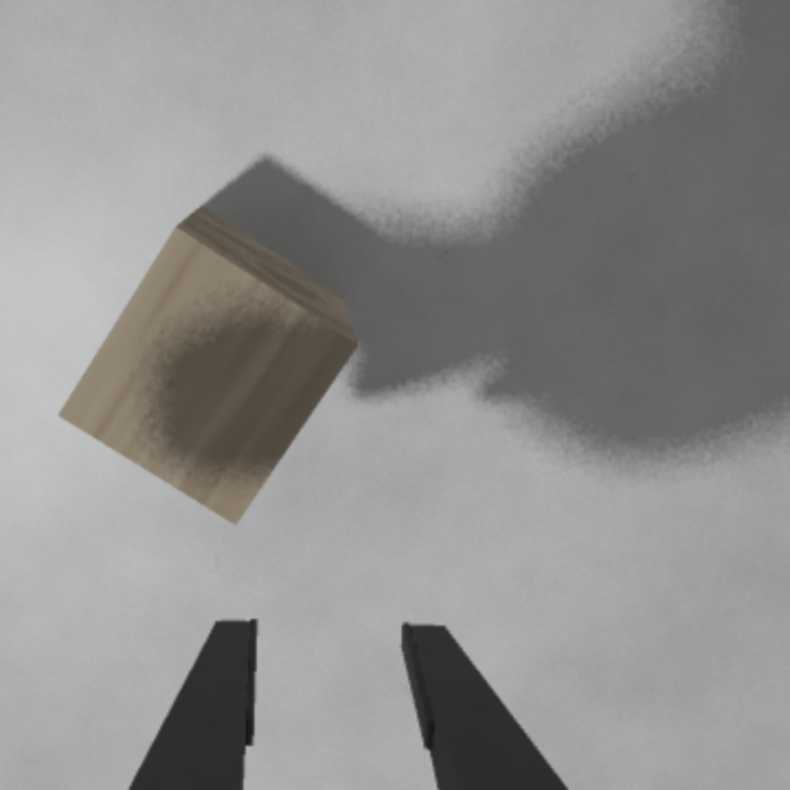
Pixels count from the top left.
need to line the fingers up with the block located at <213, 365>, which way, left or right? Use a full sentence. To reach the block located at <213, 365>, the hand has to go left.
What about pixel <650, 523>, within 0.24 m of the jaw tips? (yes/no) Yes
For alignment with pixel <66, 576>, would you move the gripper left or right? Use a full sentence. Pixel <66, 576> is positioned to the gripper's left.
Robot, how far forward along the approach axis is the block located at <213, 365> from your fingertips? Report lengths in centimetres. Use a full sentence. The fingertips would come level with the block located at <213, 365> after a forward move of 3.9 cm.
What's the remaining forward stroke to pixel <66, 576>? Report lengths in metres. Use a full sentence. Moving straight along its axis, the tool tip reaches the level of pixel <66, 576> after 0.097 m.
